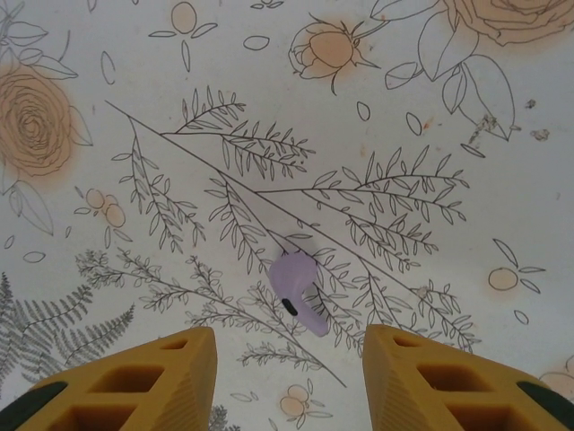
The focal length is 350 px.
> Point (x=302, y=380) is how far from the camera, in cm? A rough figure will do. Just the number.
14
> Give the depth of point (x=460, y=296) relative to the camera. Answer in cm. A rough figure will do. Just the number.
12
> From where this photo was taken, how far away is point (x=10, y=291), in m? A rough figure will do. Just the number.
0.16
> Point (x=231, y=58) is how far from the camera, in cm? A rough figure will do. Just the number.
11
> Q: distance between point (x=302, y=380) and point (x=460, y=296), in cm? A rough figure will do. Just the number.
7
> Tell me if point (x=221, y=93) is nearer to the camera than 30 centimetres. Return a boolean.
true
